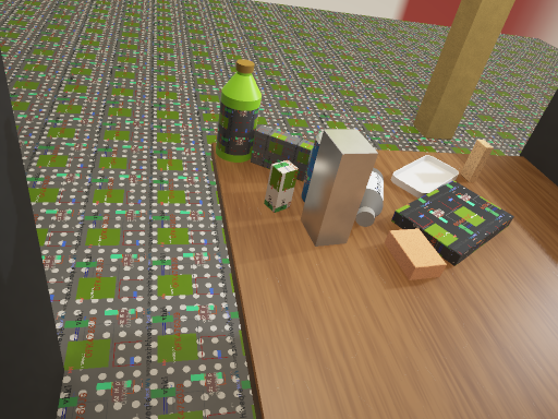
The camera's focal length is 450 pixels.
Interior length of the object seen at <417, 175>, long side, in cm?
14.7
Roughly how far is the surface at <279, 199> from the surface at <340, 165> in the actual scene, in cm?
15.2
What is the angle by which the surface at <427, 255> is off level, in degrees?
0
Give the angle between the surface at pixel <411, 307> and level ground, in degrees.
0
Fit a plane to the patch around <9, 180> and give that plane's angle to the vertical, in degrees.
0
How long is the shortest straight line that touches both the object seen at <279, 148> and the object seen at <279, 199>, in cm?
7.3
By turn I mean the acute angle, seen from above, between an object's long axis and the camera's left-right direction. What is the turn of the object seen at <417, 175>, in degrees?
45
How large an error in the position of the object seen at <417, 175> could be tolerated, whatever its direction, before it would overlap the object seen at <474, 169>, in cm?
1.8
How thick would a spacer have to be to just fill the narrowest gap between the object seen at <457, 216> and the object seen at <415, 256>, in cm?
0.9
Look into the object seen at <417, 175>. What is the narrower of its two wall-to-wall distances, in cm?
7.6
